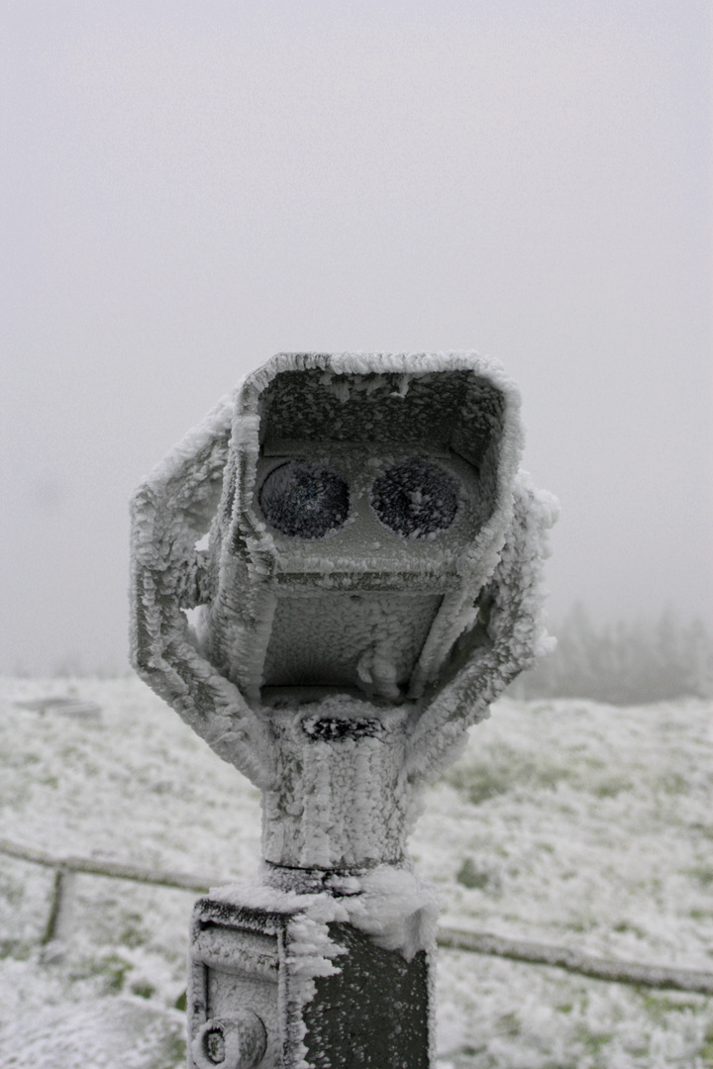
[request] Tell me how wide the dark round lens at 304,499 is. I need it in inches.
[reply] 3.4 inches
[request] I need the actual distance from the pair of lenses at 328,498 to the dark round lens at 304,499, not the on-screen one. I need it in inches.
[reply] 0.9 inches
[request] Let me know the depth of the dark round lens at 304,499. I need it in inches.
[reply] 39.3 inches
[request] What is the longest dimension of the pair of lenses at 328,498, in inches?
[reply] 7.3 inches
